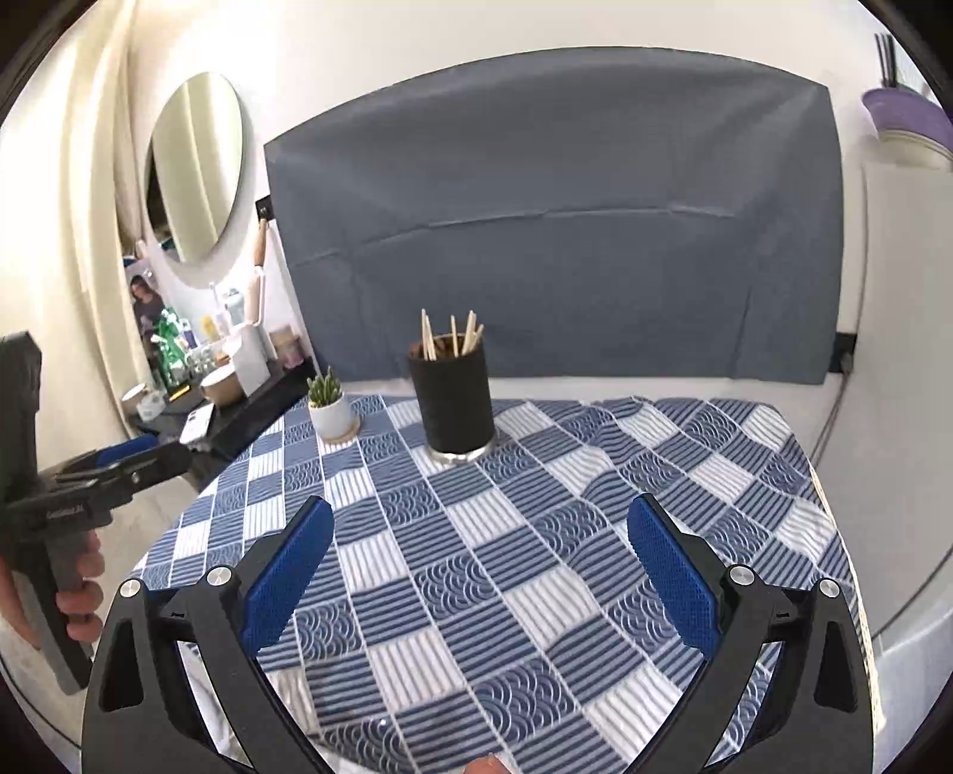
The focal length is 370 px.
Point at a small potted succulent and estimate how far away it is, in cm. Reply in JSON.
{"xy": [332, 417], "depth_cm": 59.8}
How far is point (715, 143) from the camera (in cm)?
38.4
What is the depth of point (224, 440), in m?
0.61
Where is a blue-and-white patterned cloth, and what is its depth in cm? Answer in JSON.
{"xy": [481, 608], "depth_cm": 32.2}
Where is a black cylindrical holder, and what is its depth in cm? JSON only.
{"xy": [451, 388], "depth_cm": 48.1}
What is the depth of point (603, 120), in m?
0.43
